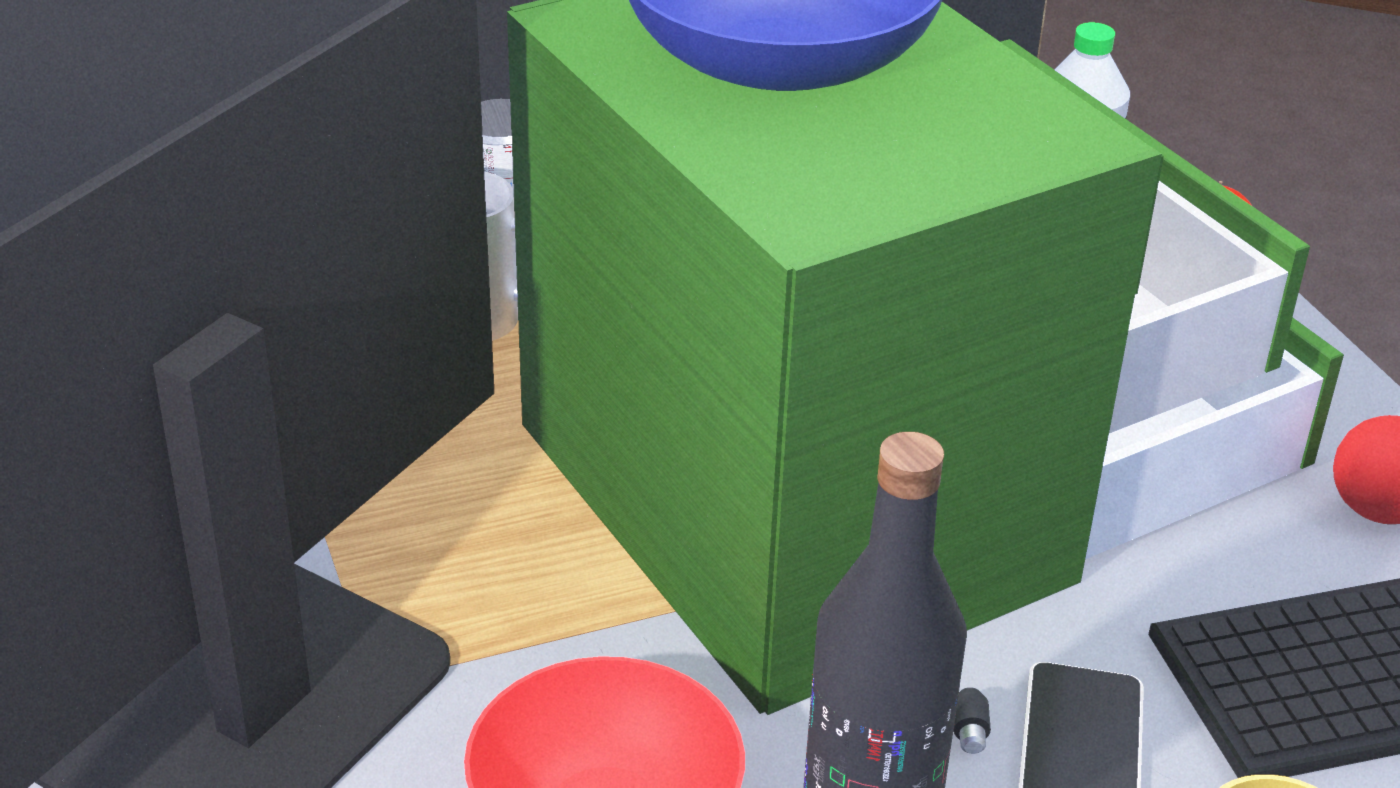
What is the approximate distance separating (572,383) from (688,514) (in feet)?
0.497

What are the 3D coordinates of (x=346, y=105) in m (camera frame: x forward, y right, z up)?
(1.106, -0.191, 0.156)

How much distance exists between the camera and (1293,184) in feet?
11.440

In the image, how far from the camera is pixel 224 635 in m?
1.143

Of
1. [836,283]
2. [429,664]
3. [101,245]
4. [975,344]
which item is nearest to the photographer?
[101,245]

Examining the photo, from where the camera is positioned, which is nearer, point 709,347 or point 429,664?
point 709,347

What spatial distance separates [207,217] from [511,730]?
35.0cm

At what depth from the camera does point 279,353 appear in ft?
3.714

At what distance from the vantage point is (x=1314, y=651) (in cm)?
127.2

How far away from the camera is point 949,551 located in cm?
124.4

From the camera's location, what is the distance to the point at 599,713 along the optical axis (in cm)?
121.1

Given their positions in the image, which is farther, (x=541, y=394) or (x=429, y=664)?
(x=541, y=394)

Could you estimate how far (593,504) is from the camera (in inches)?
54.33

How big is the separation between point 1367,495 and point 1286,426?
70 mm

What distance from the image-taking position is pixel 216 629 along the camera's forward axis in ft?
3.754

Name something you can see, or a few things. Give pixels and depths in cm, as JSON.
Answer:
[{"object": "bottle", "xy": [889, 642], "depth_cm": 100.4}]

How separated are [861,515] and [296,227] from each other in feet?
1.173

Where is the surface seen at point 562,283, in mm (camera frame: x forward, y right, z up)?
(1311, -88, 71)
